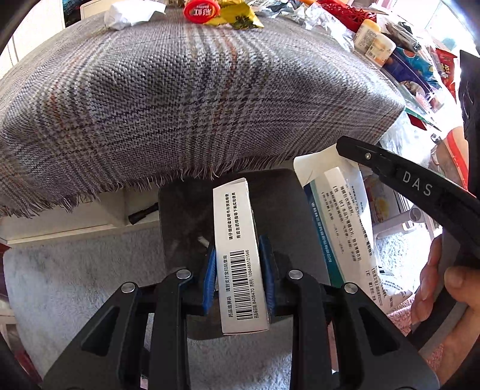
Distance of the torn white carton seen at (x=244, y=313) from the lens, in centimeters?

8

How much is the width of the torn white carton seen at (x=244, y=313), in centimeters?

2

